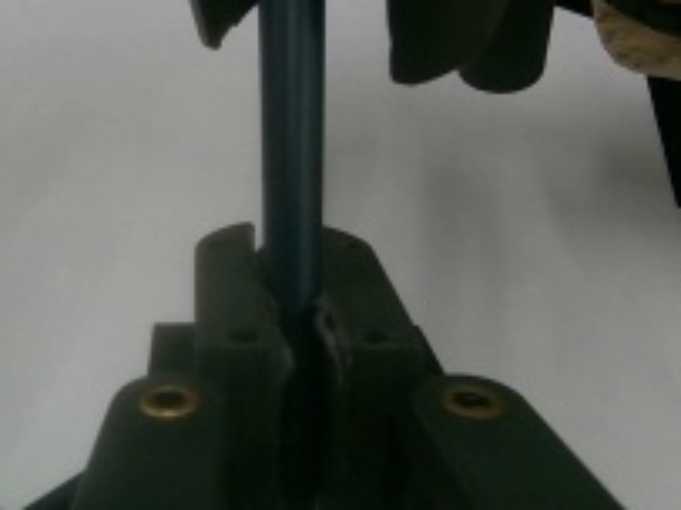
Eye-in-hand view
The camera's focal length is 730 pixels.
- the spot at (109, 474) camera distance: 5.9 centimeters
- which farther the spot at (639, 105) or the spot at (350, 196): the spot at (639, 105)
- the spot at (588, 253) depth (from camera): 29.8 centimeters
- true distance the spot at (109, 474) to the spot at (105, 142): 21.3 centimeters
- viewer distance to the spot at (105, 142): 25.2 centimeters
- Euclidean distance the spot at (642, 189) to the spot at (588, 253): 6.3 centimeters
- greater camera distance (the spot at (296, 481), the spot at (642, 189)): the spot at (642, 189)
